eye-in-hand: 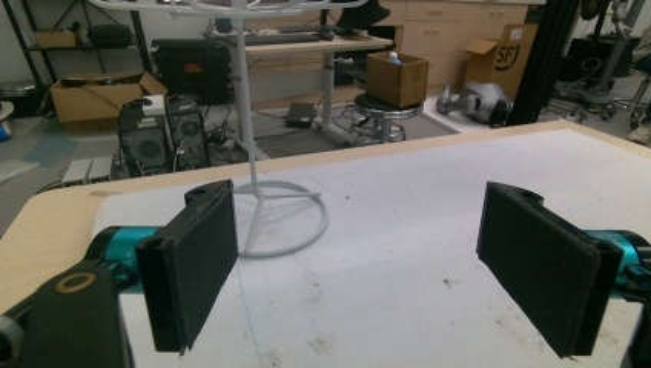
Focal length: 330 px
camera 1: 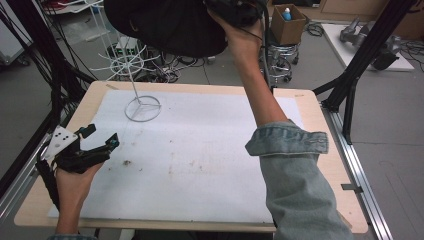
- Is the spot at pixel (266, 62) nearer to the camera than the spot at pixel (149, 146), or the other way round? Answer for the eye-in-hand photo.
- the spot at pixel (149, 146)
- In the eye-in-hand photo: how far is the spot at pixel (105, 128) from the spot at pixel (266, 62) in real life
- 3.9 feet
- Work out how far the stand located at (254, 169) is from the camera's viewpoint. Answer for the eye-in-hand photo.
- 1.1 feet
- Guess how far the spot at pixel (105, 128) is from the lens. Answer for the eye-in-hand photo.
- 7.0 feet
